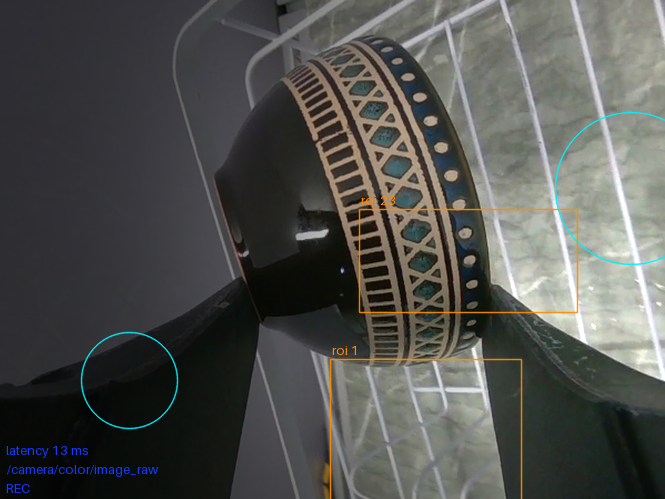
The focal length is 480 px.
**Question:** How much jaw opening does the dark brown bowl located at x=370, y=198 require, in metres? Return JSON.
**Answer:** {"value_m": 0.064}

